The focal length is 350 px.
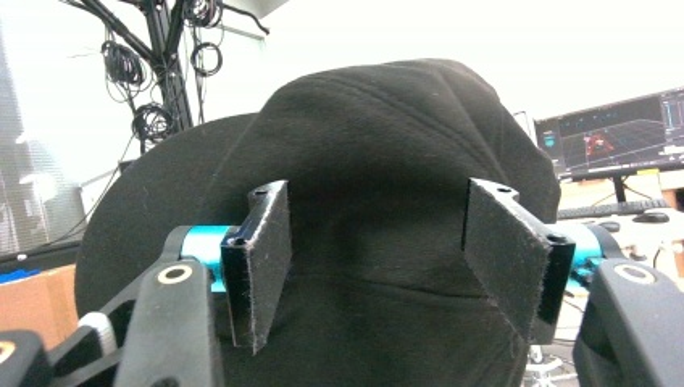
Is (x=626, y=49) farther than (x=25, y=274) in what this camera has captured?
Yes

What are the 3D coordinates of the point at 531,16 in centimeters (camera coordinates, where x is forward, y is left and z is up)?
(260.8, -142.2, 132.0)

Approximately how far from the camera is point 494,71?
108.71 inches

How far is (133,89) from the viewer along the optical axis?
1.499 metres

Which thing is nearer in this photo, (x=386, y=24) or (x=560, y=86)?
(x=560, y=86)

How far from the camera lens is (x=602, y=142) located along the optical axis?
4.985 feet

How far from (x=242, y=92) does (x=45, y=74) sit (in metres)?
1.559

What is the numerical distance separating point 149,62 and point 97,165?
149.3 centimetres

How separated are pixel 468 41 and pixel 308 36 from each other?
1649 millimetres

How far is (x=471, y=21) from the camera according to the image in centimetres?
283.0

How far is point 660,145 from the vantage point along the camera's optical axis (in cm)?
139.3

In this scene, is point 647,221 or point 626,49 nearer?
point 647,221

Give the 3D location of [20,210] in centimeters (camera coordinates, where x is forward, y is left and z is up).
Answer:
(226.2, 208.9, -11.4)

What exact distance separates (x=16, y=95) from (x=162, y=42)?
63.37 inches

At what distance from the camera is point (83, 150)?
2.517 metres

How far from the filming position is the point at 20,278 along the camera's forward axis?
5.549 ft

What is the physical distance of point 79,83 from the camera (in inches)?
101.17

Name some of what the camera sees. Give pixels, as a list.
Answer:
- cap [387, 145]
